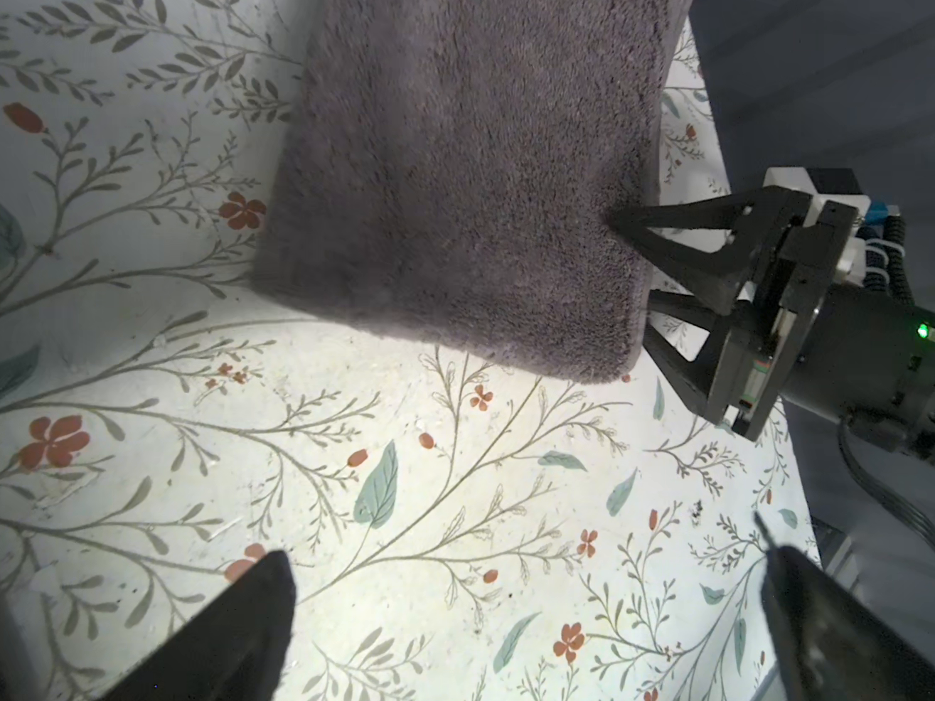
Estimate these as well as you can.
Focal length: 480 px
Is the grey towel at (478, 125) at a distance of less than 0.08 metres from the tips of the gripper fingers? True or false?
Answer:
False
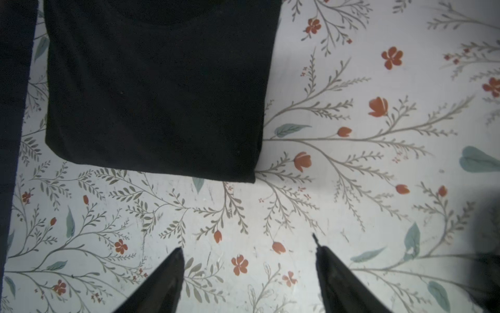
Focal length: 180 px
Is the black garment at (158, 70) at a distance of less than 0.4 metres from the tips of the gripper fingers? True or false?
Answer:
True
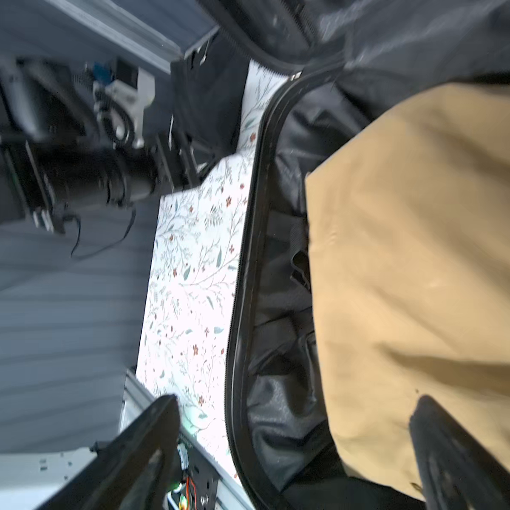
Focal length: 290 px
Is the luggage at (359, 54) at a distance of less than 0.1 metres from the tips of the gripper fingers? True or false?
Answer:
False
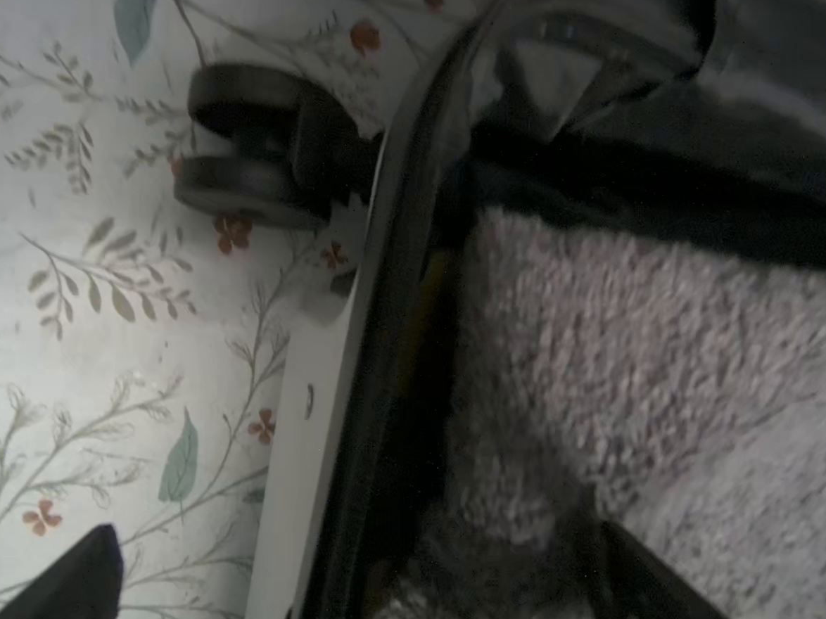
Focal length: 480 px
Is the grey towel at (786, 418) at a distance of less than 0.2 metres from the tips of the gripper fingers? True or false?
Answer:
True
